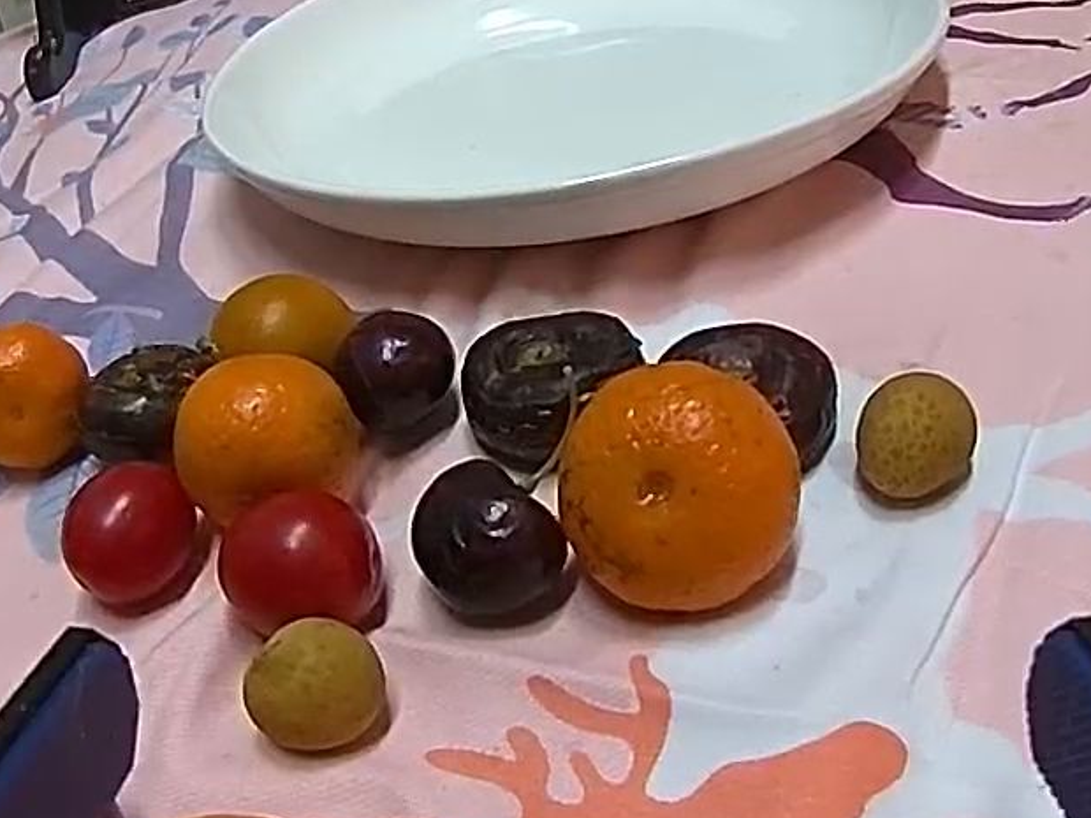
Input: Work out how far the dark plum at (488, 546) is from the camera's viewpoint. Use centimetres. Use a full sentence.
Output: From the viewpoint of this photo, the dark plum at (488, 546) is 20 centimetres away.
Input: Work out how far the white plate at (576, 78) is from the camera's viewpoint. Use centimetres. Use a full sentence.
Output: From the viewpoint of this photo, the white plate at (576, 78) is 39 centimetres away.
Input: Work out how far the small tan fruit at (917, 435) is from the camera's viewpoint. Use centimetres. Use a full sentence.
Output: From the viewpoint of this photo, the small tan fruit at (917, 435) is 21 centimetres away.
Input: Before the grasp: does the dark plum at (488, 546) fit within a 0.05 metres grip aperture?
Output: Yes.
